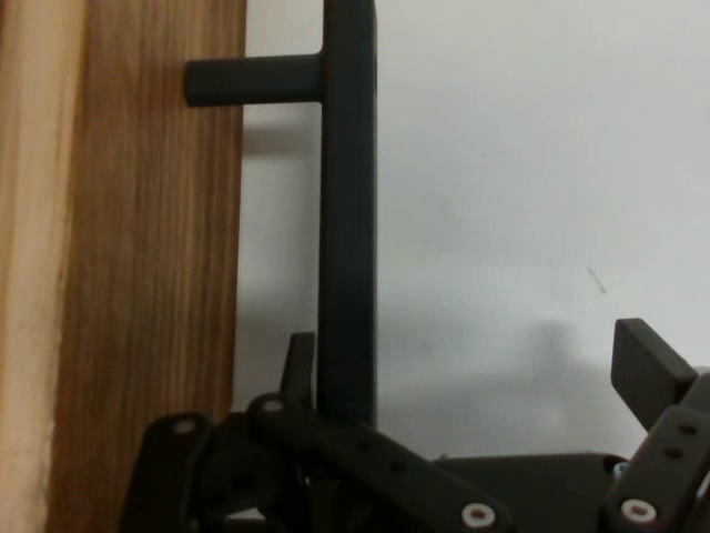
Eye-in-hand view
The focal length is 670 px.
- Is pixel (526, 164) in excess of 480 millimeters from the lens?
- no
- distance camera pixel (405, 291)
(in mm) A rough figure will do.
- 223 millimeters
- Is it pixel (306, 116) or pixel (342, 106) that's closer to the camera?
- pixel (342, 106)
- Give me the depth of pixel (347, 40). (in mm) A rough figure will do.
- 179 millimeters
